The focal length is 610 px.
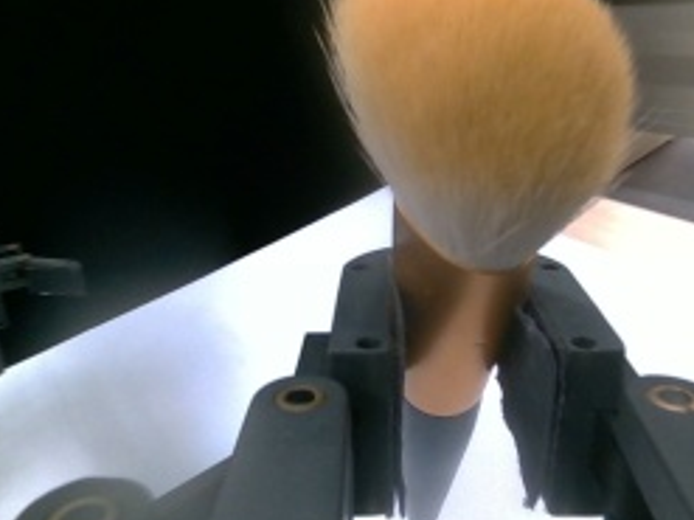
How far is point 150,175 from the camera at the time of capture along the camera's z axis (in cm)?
120.9

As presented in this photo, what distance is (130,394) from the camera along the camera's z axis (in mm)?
476

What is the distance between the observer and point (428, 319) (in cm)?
9.2

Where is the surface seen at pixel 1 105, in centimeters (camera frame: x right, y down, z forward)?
(-57.8, -26.0, 107.1)

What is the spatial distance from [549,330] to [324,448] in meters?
0.035

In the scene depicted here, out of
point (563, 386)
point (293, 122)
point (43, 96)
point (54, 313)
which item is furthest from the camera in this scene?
point (293, 122)

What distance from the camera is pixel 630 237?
49.3 centimetres

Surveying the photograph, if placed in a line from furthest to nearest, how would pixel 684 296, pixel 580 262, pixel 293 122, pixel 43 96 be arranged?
pixel 293 122 → pixel 43 96 → pixel 580 262 → pixel 684 296

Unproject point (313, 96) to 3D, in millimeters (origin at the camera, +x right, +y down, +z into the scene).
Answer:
(-70, -352, 1332)

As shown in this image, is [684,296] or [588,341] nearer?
[588,341]

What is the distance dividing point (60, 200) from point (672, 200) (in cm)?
154.7

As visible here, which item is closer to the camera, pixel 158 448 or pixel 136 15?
pixel 158 448

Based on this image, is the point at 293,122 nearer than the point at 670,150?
Yes

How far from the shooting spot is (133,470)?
15.86 inches

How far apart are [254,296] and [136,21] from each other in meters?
0.785

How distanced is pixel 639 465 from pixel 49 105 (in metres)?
1.206

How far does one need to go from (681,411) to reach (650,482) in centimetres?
1.1

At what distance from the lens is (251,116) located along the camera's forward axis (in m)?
1.273

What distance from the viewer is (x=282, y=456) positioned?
0.204 feet

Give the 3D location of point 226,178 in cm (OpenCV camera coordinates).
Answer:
(-24.5, -16.8, 128.3)

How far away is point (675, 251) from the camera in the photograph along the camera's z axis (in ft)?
1.507

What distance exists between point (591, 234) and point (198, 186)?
0.908 meters

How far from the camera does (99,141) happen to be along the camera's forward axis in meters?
1.152
